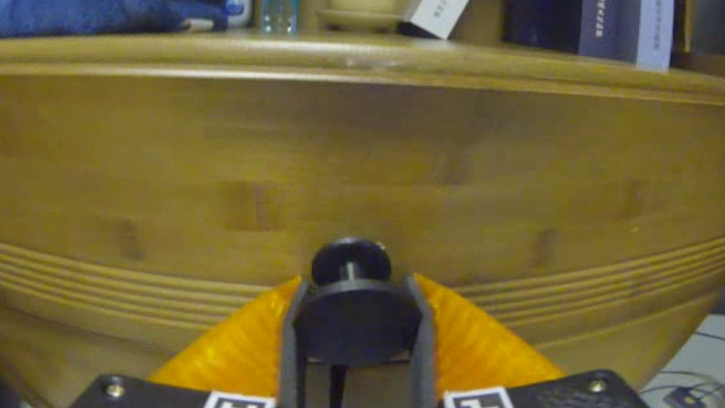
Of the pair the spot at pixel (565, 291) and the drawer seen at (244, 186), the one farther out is the spot at pixel (565, 291).
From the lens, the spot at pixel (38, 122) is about 11.8 centimetres away.
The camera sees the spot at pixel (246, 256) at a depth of 14.6 centimetres.
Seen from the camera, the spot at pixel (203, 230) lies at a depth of 14.0 centimetres.
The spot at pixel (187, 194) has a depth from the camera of 13.4 centimetres.
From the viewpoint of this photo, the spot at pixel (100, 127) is 12.2 centimetres away.
